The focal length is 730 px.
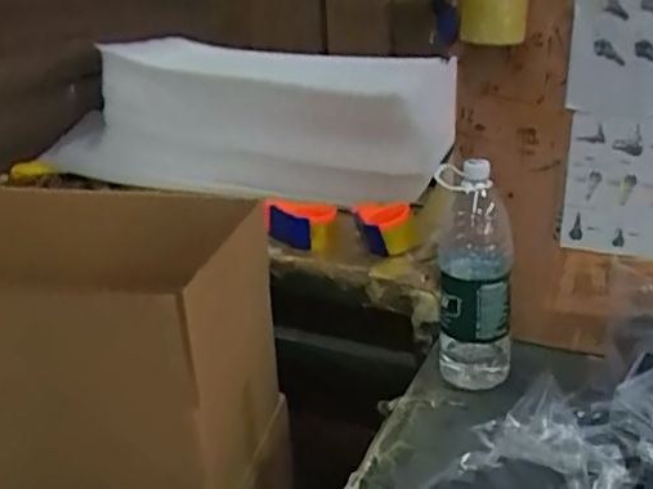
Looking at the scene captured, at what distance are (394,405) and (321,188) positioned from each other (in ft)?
1.710

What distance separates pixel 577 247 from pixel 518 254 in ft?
0.286

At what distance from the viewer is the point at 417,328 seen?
3.837 ft

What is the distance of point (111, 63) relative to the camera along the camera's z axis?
1.633m

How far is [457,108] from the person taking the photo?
1.009m

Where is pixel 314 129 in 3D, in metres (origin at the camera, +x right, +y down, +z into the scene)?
(-0.022, -0.219, 1.390)

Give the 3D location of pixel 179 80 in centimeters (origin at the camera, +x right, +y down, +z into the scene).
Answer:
(-31.4, -35.3, 158.5)

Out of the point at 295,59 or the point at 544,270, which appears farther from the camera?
the point at 295,59

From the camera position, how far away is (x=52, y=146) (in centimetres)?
164.3

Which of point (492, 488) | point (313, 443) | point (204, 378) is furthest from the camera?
point (313, 443)

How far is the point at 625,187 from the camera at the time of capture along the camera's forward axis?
99.3 cm

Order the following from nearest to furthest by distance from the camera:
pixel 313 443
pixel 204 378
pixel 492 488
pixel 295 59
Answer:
pixel 492 488
pixel 204 378
pixel 295 59
pixel 313 443

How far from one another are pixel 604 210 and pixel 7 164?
4.161 feet

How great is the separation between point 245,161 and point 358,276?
0.432 metres

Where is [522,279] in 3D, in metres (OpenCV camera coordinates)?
(0.295, 0.053, 1.081)

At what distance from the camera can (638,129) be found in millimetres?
883

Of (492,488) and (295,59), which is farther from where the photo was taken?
(295,59)

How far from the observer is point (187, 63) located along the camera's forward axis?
1593 mm

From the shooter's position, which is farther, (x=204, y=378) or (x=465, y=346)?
(x=465, y=346)

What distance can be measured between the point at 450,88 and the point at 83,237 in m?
0.578

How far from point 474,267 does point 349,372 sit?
41.3cm

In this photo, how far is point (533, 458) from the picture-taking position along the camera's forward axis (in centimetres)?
77.8

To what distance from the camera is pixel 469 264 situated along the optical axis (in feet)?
3.274
